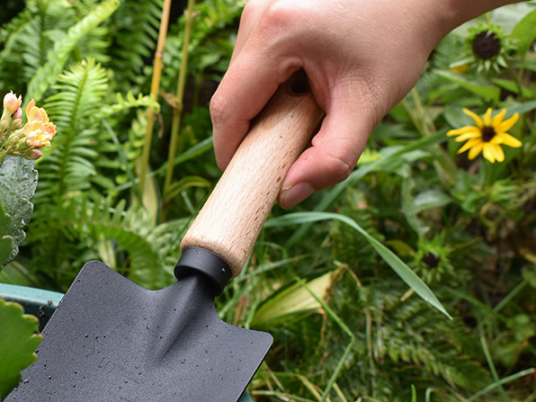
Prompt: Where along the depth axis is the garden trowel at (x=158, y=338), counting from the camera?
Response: 43.4 centimetres

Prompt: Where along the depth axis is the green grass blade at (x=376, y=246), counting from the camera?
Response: 53.0 centimetres

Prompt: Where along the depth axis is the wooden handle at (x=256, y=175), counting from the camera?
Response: 44.9 centimetres

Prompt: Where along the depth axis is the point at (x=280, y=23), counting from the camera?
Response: 43.8 centimetres

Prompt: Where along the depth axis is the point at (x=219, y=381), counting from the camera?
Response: 40.8 centimetres

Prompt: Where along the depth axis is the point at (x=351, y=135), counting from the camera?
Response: 44.7 centimetres

